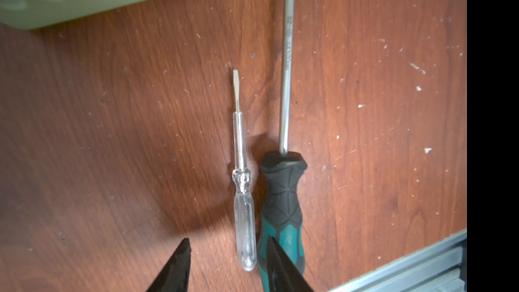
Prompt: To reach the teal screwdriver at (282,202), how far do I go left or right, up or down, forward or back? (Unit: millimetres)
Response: right by 34 mm, then up by 13 mm, then forward by 18 mm

